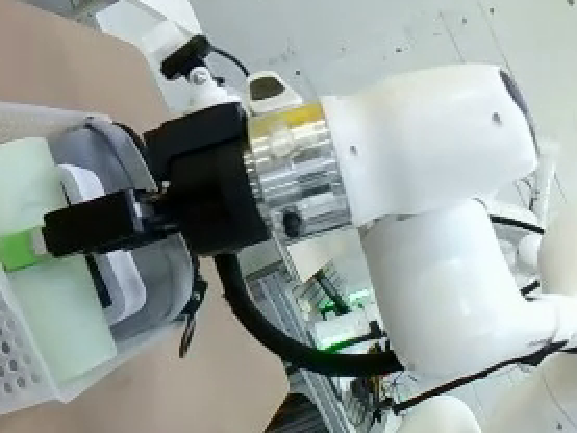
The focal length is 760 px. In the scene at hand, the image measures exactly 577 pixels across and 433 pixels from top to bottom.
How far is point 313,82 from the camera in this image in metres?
3.576

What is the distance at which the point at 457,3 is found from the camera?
133.58 inches

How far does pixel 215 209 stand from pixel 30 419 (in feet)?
0.707

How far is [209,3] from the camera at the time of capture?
11.922ft

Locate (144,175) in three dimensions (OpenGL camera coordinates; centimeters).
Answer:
(-12.6, 3.7, -66.0)

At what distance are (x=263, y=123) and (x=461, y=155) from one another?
0.396ft

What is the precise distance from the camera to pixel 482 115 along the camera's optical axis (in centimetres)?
43.8

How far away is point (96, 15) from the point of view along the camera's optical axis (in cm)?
135.5

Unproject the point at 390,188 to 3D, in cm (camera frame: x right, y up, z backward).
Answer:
(6.2, 1.7, -45.4)

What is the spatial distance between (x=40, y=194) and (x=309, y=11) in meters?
3.206

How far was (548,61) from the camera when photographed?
3.324m

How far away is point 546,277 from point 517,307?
0.334ft

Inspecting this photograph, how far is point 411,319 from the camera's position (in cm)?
49.5

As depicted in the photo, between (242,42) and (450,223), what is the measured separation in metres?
3.276

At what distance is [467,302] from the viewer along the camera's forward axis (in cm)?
48.3

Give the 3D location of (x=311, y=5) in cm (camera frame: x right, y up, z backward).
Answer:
(11.2, 101.7, -353.9)

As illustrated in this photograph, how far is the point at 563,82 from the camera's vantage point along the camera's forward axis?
10.882 ft
